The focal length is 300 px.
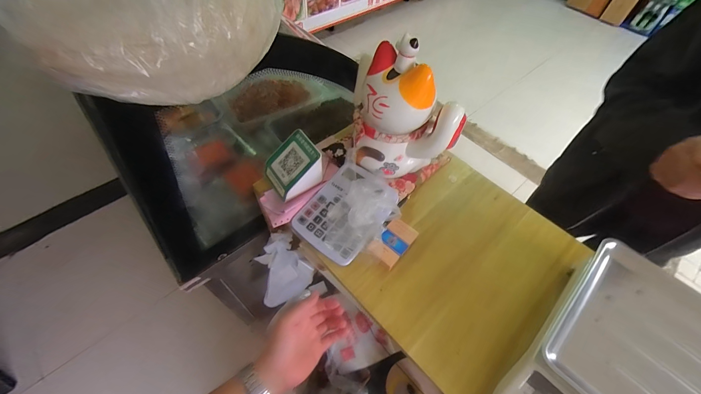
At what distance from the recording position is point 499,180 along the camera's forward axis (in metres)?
1.897

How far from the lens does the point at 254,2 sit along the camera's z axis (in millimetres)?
339

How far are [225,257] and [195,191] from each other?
23.4cm

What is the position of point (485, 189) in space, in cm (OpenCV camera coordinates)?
(29.3, -1.7, 64.0)

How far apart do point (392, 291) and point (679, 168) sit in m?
0.475

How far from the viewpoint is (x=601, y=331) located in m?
0.400

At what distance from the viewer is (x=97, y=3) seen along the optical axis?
282 mm

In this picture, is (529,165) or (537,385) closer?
(537,385)

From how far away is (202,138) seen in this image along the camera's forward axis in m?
0.899

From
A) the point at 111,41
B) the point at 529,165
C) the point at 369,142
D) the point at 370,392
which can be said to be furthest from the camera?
the point at 529,165

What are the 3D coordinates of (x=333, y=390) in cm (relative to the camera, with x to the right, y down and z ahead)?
(-6.2, 69.3, 105.6)

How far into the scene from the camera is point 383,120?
19.86 inches

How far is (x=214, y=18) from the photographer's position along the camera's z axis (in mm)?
313

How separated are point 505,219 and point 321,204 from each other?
0.372 meters

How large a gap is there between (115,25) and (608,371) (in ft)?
2.194

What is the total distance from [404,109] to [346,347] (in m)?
0.941

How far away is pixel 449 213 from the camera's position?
0.606m

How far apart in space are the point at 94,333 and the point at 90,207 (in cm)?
62.6

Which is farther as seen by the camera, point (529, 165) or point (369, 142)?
point (529, 165)

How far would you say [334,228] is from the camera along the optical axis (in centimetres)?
55.7

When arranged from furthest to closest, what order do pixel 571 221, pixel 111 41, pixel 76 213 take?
pixel 76 213, pixel 571 221, pixel 111 41

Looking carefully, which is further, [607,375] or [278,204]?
[278,204]

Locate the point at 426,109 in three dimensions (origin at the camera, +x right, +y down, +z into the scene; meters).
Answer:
(0.128, -0.149, 0.501)
